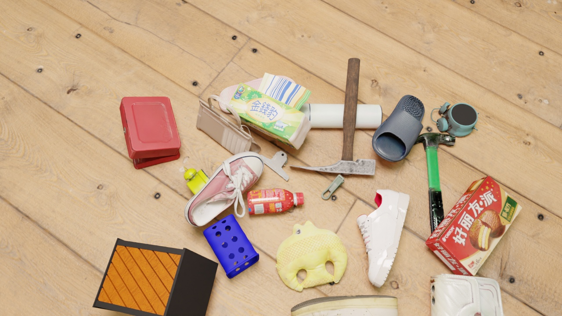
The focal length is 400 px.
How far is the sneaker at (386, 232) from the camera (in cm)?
95.6
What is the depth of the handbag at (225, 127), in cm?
99.1
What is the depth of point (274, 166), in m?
1.02
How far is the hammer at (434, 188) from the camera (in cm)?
103.0
